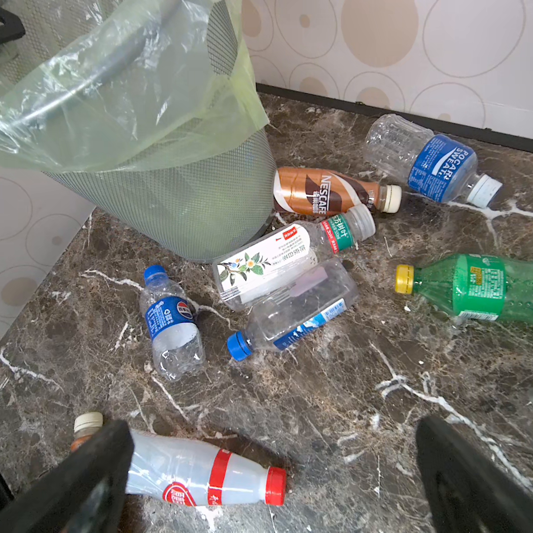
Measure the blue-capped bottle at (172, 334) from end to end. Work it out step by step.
Real size: about 15.5 cm
Opposite edges: (155, 265), (183, 374)
Size in the image = sqrt((183 - 155)^2 + (374 - 265)^2) = 113 px
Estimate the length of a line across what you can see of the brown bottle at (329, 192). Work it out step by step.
Real size: about 15.9 cm
Opposite edges: (274, 189), (401, 197)
Size in the image = sqrt((401 - 274)^2 + (197 - 189)^2) = 127 px
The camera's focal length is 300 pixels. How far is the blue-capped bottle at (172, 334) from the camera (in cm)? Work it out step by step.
Distance from the camera = focal length * real size / size in the image = 300 * 15.5 / 113 = 41.2 cm
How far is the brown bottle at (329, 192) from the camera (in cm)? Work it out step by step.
Distance from the camera = focal length * real size / size in the image = 300 * 15.9 / 127 = 37.6 cm
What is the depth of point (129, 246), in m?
0.513
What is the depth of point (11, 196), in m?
0.515
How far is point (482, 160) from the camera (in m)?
0.386
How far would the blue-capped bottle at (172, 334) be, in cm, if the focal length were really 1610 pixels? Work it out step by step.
Distance from the camera = focal length * real size / size in the image = 1610 * 15.5 / 113 = 220.8 cm
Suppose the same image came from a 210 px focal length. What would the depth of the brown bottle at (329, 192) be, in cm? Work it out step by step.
Distance from the camera = focal length * real size / size in the image = 210 * 15.9 / 127 = 26.3 cm
